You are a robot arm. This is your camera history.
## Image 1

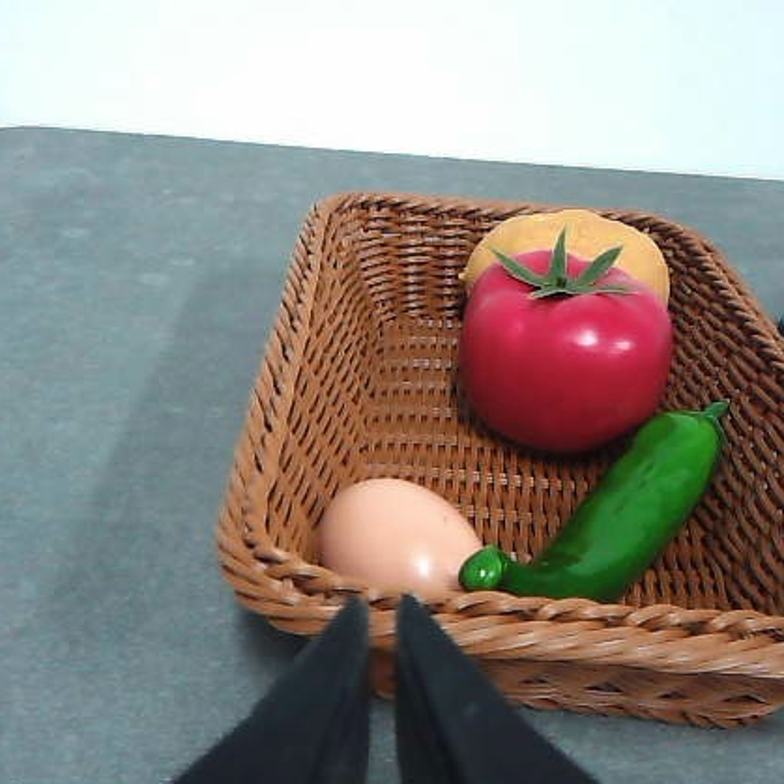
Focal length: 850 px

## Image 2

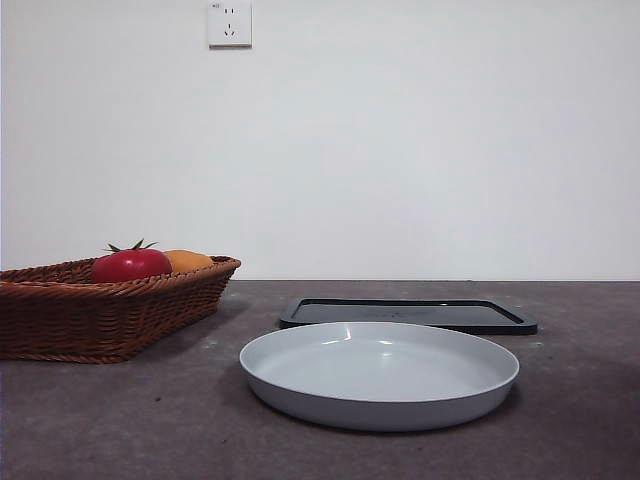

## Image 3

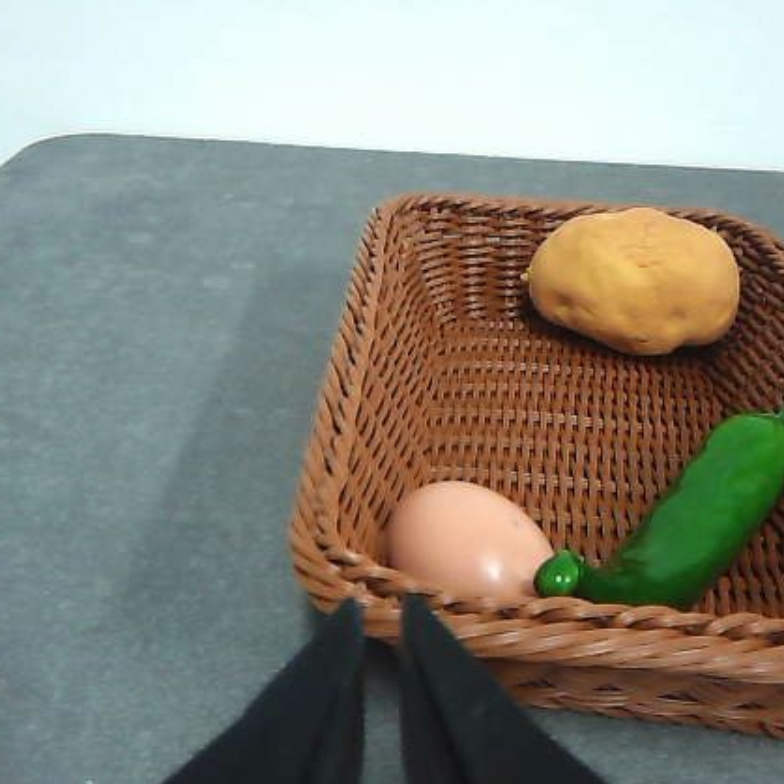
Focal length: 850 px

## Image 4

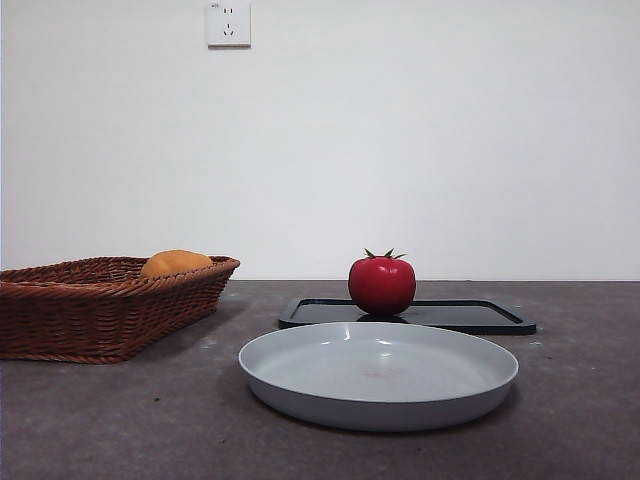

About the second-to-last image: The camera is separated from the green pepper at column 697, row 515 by 26.9 cm.
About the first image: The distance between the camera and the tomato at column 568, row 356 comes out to 30.3 cm.
